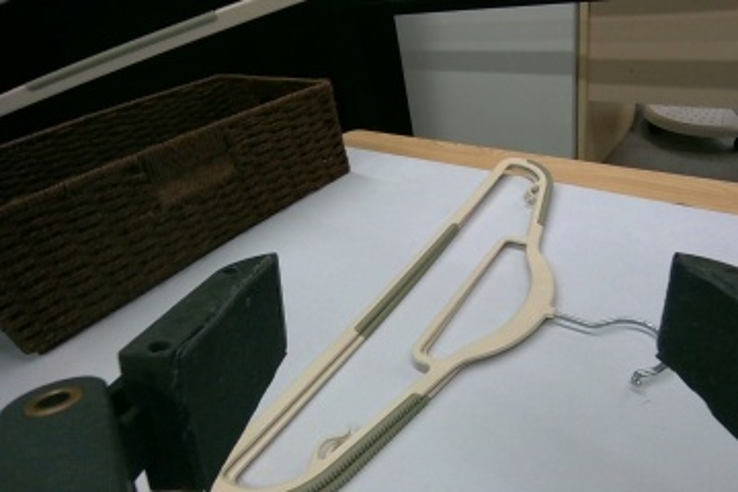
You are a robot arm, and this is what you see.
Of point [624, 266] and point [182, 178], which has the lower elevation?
Point [624, 266].

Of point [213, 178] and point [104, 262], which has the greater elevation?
Point [213, 178].

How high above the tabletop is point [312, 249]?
0.000 metres.

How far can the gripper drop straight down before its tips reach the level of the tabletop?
0.164 metres.

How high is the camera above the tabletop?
0.233 metres.

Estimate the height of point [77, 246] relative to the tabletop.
0.074 metres.

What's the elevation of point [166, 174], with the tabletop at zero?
0.098 metres.

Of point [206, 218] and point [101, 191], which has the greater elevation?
Point [101, 191].

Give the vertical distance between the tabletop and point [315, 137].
0.067 metres.

